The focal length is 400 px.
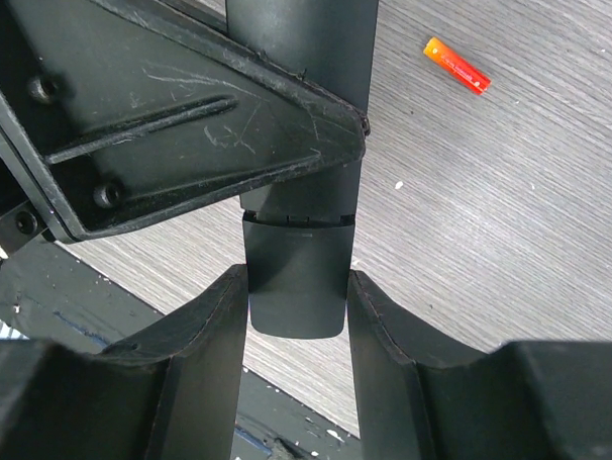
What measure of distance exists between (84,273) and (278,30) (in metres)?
0.30

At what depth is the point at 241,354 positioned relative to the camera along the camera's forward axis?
0.393 ft

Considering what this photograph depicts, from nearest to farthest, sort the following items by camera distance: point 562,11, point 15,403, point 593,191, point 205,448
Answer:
point 15,403, point 205,448, point 562,11, point 593,191

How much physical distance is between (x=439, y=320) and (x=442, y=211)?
7.9cm

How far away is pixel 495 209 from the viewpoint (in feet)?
0.82

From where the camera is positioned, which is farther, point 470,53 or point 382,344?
point 470,53

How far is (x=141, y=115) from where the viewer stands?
0.332 ft

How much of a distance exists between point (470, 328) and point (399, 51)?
0.19m

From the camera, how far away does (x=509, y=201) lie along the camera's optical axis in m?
0.25

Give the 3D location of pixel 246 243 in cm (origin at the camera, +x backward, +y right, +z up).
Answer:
(-13.7, -2.0, -0.5)

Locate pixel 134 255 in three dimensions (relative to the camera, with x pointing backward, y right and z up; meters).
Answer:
(-0.314, -0.136, -0.020)

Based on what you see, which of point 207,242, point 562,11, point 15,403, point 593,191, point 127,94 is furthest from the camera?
point 207,242

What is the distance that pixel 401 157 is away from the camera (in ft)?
0.83

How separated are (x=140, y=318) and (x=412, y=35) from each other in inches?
11.52

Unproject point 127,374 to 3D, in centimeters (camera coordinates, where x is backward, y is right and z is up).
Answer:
(-4.5, -2.0, -1.6)

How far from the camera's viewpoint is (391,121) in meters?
0.25

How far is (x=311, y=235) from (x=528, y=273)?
19.5cm

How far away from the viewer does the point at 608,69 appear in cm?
21.8

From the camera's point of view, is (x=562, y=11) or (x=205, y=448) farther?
(x=562, y=11)

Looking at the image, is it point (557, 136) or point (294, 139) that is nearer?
point (294, 139)

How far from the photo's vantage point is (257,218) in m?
0.13

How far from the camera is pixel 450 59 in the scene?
223 mm

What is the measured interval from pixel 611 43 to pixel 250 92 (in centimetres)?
22.6
